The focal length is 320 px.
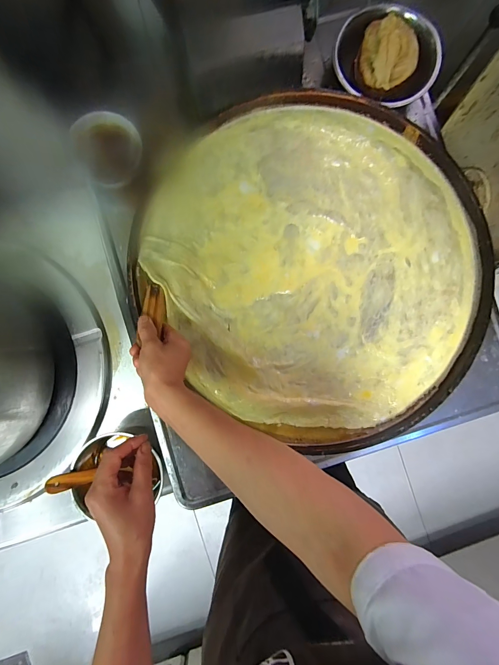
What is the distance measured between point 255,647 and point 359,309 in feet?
1.49

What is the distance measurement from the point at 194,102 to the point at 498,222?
0.66 meters

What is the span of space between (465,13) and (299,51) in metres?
0.66

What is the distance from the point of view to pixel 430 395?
1.605ft

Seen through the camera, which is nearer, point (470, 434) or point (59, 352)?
point (59, 352)

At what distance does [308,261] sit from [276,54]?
1.048ft

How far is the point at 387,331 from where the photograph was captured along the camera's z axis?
49.9cm

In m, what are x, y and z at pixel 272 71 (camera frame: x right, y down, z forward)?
(0.035, -0.408, 0.528)

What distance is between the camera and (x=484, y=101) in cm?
67.5

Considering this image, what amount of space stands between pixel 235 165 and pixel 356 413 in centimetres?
42.1

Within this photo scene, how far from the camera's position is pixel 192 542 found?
44.15 inches

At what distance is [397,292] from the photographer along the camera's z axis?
0.51 m

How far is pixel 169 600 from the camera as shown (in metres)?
1.02

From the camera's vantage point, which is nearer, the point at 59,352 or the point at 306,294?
the point at 306,294

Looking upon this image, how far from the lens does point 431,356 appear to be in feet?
1.65

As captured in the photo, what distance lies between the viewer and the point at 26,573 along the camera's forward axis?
3.592ft

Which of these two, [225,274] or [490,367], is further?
[490,367]

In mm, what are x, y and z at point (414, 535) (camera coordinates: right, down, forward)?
(657, 814, 1264)

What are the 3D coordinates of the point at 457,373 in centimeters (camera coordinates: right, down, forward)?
(30.8, 6.3, 48.5)

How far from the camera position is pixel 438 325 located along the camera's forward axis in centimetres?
50.9

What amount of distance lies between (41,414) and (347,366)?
0.57m

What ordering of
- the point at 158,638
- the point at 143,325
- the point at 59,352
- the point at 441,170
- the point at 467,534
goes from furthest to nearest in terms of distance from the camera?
the point at 467,534 > the point at 158,638 > the point at 59,352 > the point at 441,170 > the point at 143,325

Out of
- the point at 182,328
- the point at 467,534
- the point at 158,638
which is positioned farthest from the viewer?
the point at 467,534
